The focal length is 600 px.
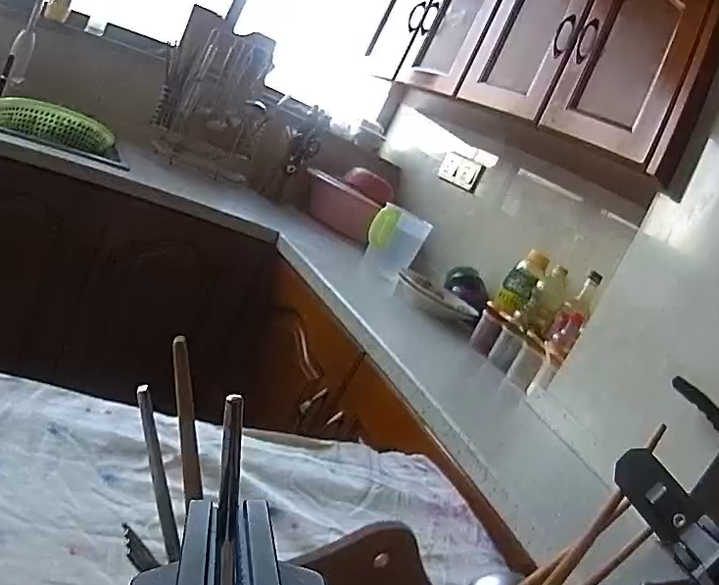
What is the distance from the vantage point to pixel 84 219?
1089 mm

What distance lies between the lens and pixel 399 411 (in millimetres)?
839

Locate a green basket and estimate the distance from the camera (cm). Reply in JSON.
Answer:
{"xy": [49, 121], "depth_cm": 108.2}

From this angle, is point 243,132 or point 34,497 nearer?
point 34,497

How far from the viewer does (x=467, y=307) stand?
4.413 ft

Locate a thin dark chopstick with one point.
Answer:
(232, 440)

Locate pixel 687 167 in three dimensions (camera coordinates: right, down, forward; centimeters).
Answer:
(57.7, -22.6, 92.5)

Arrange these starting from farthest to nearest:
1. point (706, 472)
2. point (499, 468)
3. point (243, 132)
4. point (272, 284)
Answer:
point (243, 132) → point (272, 284) → point (706, 472) → point (499, 468)

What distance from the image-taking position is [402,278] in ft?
4.235

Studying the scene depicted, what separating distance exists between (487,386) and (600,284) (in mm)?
450

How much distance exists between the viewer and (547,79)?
1167mm

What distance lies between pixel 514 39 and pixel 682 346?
77.4cm

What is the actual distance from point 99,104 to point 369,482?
1273 mm

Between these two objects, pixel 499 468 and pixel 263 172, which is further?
pixel 263 172

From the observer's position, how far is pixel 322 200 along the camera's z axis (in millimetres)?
1654

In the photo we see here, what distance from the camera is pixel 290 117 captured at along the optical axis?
5.254 ft

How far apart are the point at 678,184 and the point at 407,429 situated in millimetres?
634

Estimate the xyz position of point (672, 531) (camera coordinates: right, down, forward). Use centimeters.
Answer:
(12.6, 8.5, 19.9)

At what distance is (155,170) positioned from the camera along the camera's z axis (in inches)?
49.81
